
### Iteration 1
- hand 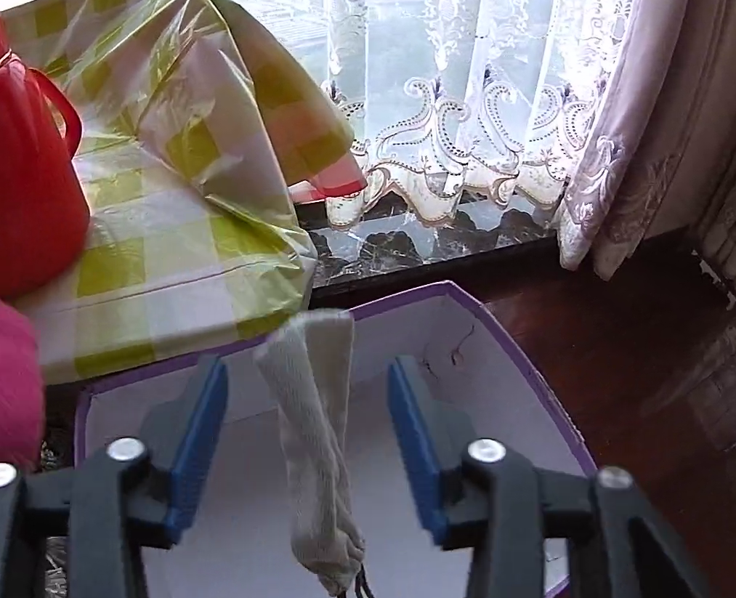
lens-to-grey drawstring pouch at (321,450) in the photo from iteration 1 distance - 0.114 metres.
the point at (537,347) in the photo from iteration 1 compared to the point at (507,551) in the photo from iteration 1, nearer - The point at (507,551) in the photo from iteration 1.

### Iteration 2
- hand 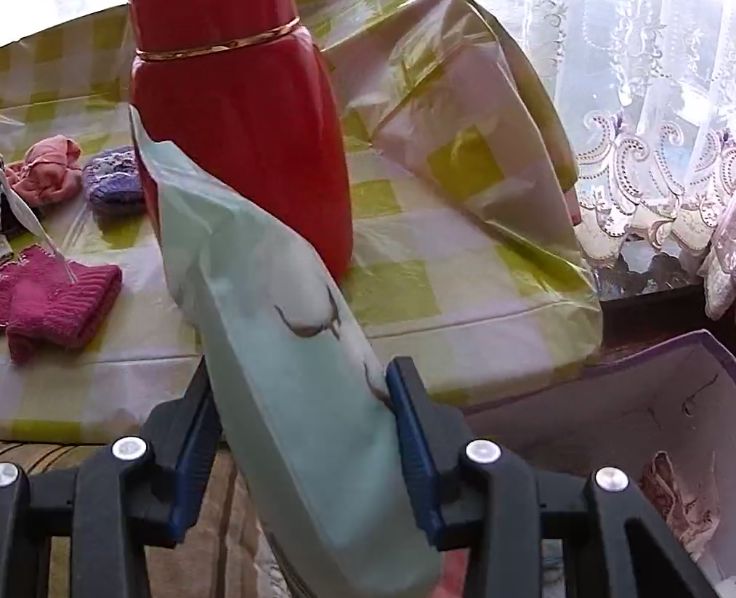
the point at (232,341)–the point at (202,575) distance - 0.123 metres.
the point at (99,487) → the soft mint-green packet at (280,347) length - 0.046 metres.

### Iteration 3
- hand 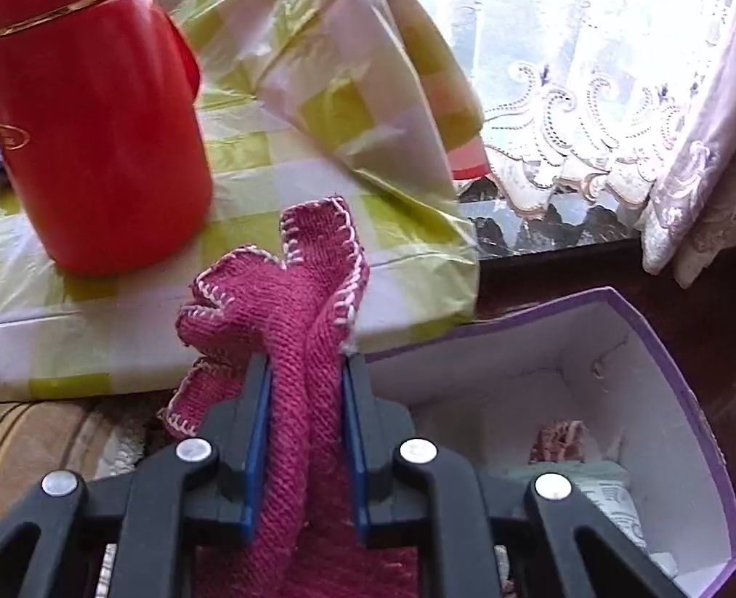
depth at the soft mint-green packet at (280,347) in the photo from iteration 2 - 0.090 metres.
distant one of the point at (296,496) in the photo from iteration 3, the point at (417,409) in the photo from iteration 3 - The point at (417,409) in the photo from iteration 3.
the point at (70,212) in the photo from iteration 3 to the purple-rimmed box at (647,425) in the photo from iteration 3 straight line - 0.422 metres.
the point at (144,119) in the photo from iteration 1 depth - 0.396 metres.
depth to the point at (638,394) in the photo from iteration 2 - 0.339 metres.
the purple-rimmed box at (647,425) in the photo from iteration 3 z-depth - 0.291 metres.
